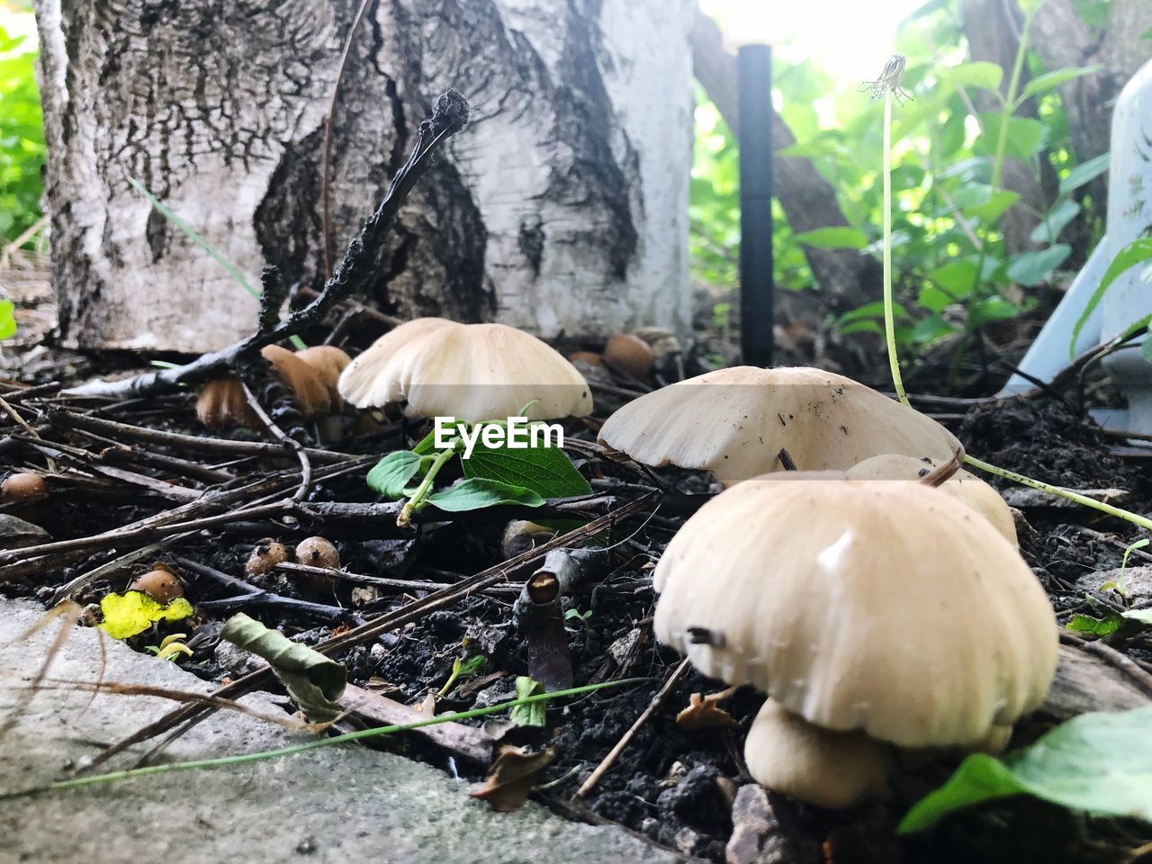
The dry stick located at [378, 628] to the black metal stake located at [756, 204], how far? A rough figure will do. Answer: About 30 centimetres.
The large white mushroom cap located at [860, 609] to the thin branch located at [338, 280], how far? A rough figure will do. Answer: About 19 centimetres.
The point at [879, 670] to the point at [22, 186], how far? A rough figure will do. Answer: About 66 centimetres.
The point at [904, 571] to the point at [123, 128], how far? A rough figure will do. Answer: About 33 centimetres.
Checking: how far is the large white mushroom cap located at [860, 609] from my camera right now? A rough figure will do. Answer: I'd say 16 centimetres.
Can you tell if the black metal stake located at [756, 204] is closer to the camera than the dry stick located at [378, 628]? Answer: no
